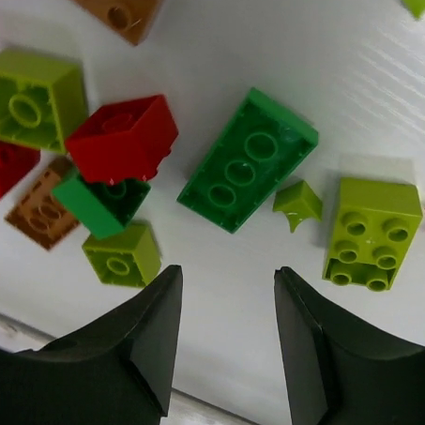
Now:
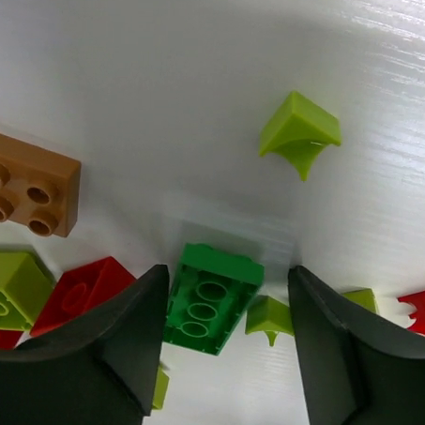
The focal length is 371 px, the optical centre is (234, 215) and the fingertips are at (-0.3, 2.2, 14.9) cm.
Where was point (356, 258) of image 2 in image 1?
[412, 147]
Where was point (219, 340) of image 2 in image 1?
[242, 213]
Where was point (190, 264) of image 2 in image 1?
[257, 102]
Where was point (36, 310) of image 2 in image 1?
[69, 128]
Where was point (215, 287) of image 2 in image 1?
[265, 143]
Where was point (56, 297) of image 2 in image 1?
[93, 123]
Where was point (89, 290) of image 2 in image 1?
[133, 120]
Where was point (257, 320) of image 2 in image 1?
[288, 199]
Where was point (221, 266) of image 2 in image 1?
[282, 116]
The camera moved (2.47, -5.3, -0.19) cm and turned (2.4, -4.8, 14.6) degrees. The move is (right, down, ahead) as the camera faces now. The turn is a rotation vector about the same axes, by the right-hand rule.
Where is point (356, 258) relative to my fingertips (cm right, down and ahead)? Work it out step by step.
In image 1: (412, 147)
Lens distortion: small
Corrected for the turn = (412, 147) rotated by (-2.4, 4.8, -14.6) degrees = (427, 112)
Shift in y = 112 - 258 = -146 px
Pixels from centre = 112 - 215 = -103 px
Depth = (focal length * move down - pixels from centre * move ahead) / shift = (371 * (-5.3) - (-103) * (-0.19)) / (-146) = (-1966.3 - 19.57) / (-146) = -1985.87 / (-146) = 13.6 cm
Right of the camera = (x - centre x) * depth / focal length = (356 - 234) * 13.6 / 371 = 4.5 cm
Down from the camera = (y - centre y) * depth / focal length = (258 - 215) * 13.6 / 371 = 1.6 cm
Offset = (right, down, depth) - fingertips = (4.5, 1.6, 13.6) - (-0.3, 2.2, 14.9) = (4.8, -0.6, -1.3) cm
Would the fingertips close on that exact spot? maybe
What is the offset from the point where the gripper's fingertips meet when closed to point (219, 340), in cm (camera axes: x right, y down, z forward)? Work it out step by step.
In image 1: (242, 213)
Lens distortion: small
Corrected for the turn = (242, 213) rotated by (-2.4, 4.8, -14.6) degrees = (274, 222)
Shift in y = 222 - 340 = -118 px
Pixels from centre = 222 - 215 = 7 px
Depth = (focal length * move down - pixels from centre * move ahead) / shift = (371 * (-5.3) - 7 * (-0.19)) / (-118) = (-1966.3 - (-1.33)) / (-118) = -1964.97 / (-118) = 16.7 cm
Right of the camera = (x - centre x) * depth / focal length = (219 - 234) * 16.7 / 371 = -0.7 cm
Down from the camera = (y - centre y) * depth / focal length = (340 - 215) * 16.7 / 371 = 5.6 cm
Offset = (right, down, depth) - fingertips = (-0.7, 5.6, 16.7) - (-0.3, 2.2, 14.9) = (-0.4, 3.4, 1.8) cm
Would the fingertips close on that exact spot? no
